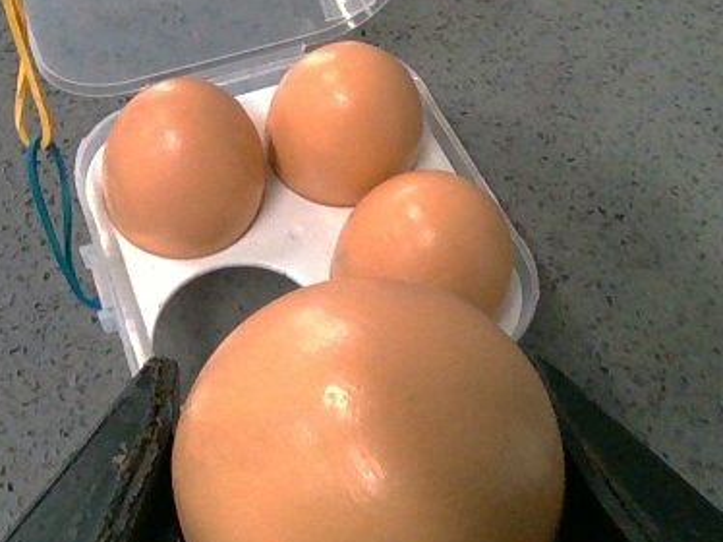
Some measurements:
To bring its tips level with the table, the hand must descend 4 inches.
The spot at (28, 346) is 0 inches above the table.
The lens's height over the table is 8 inches.
